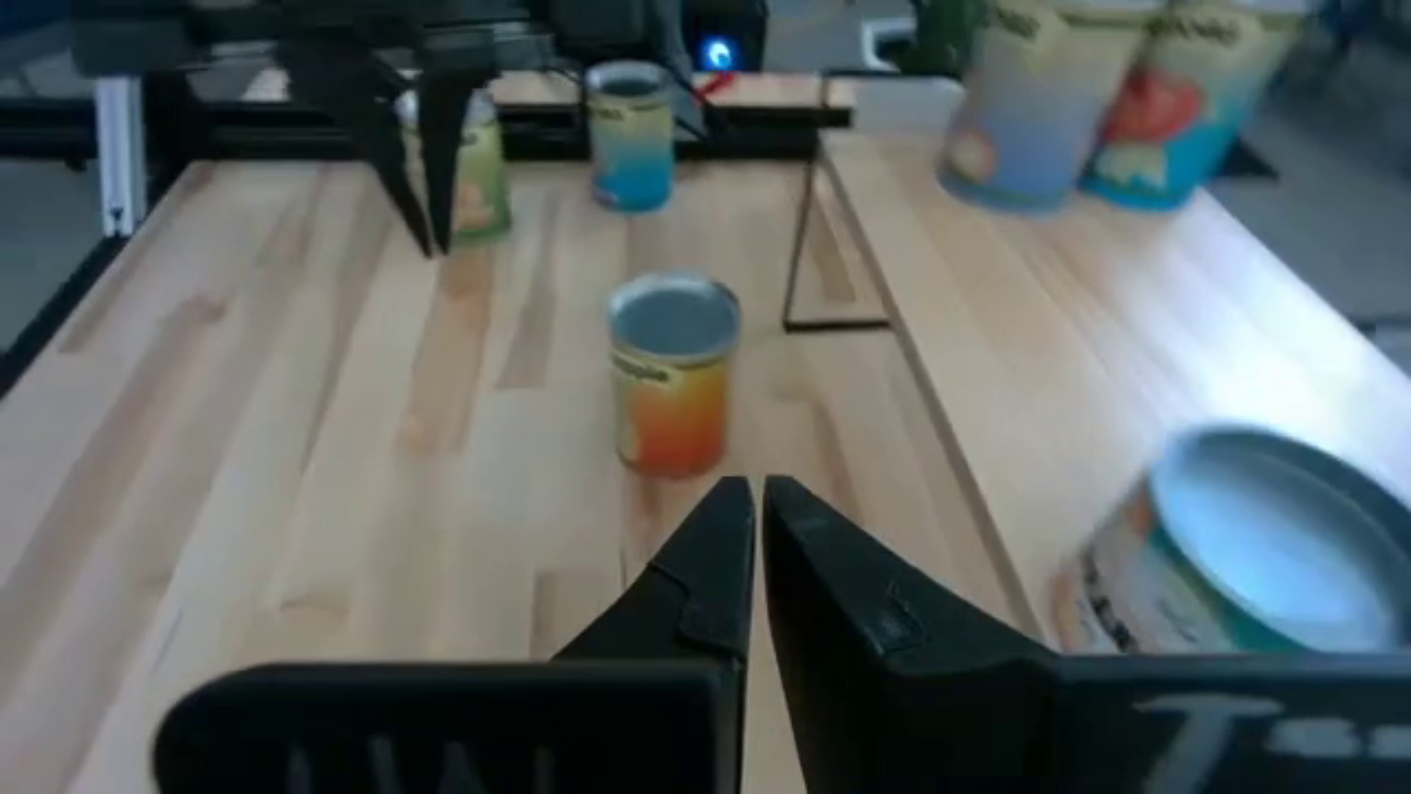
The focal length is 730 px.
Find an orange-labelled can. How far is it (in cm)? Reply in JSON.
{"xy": [671, 378], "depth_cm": 34.6}
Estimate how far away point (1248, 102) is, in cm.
32.4
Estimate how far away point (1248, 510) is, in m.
0.168
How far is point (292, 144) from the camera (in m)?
0.618
